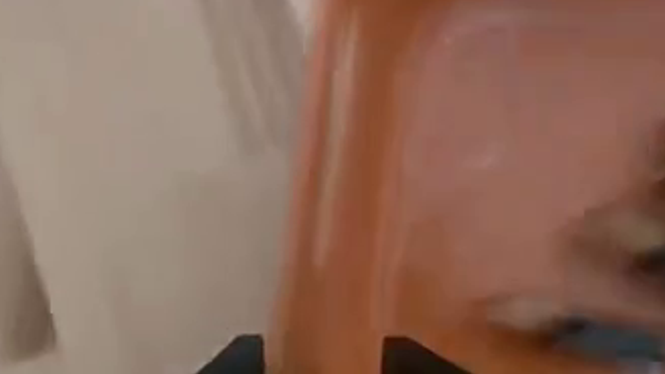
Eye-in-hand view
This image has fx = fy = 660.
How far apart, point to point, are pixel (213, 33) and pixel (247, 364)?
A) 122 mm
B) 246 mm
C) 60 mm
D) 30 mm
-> A)
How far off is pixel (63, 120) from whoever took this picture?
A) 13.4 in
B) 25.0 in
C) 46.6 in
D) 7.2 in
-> D)
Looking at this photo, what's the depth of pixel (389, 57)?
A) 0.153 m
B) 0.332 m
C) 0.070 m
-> A)
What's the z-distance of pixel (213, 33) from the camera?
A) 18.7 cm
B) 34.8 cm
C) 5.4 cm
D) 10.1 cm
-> A)
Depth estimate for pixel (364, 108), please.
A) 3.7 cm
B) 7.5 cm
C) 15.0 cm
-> C)
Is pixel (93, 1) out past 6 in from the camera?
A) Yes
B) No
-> A)
